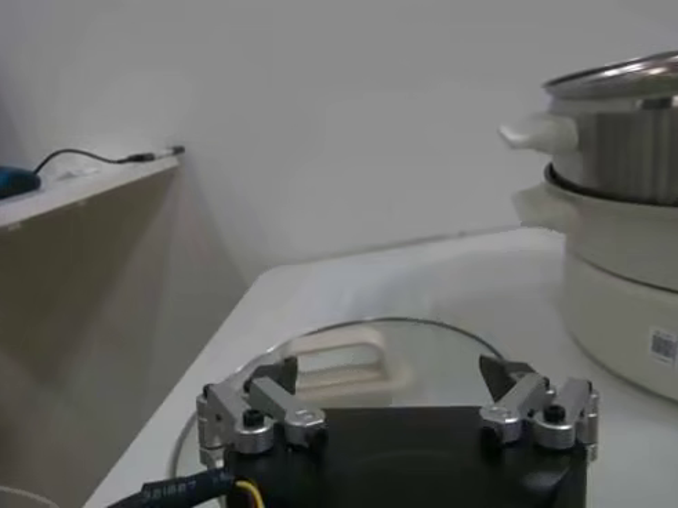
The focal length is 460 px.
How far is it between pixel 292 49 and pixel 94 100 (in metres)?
0.33

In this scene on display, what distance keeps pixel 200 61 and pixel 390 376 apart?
55.8cm

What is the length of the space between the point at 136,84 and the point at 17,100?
0.20 meters

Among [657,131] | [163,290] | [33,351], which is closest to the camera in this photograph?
[657,131]

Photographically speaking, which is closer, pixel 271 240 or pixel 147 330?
pixel 271 240

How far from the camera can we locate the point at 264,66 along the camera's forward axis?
0.67m

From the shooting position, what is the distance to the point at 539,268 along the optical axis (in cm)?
54.0

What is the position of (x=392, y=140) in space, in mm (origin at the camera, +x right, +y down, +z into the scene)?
(81, -169, 675)

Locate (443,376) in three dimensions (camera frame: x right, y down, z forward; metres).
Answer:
(0.091, 0.105, 0.384)

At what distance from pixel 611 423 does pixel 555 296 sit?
19.5 cm

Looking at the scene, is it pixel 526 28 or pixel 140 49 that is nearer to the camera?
pixel 526 28

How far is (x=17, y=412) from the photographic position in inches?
38.39

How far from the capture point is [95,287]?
0.84m

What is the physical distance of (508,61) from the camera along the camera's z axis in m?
0.61

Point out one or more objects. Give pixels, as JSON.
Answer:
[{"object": "glass lid", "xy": [445, 352]}]

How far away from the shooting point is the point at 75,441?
3.218 feet

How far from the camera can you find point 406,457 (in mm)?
142

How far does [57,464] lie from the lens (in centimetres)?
101.4
